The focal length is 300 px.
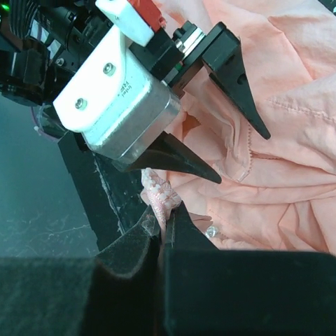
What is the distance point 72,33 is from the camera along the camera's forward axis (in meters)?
0.204

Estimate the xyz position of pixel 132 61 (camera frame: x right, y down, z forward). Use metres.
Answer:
(-0.015, -0.045, 0.128)

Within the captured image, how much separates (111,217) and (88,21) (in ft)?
0.944

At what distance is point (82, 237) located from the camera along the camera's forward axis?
46.2 centimetres

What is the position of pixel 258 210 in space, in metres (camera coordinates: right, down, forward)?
(0.092, 0.044, 0.302)

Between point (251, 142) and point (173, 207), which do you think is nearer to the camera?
point (173, 207)

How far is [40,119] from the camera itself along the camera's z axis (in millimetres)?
561

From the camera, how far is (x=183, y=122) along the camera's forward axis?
0.346 m

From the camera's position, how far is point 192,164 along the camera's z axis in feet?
0.810

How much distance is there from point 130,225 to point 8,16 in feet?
0.919

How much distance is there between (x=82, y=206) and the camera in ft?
1.543

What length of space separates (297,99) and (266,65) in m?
0.064

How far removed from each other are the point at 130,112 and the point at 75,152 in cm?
38.8

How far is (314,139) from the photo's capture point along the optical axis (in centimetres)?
24.8

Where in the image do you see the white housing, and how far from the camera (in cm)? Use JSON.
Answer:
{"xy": [117, 98], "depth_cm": 12.9}

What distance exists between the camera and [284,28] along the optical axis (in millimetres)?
281

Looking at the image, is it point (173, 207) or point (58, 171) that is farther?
point (58, 171)

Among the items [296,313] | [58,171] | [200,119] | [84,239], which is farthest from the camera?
[58,171]
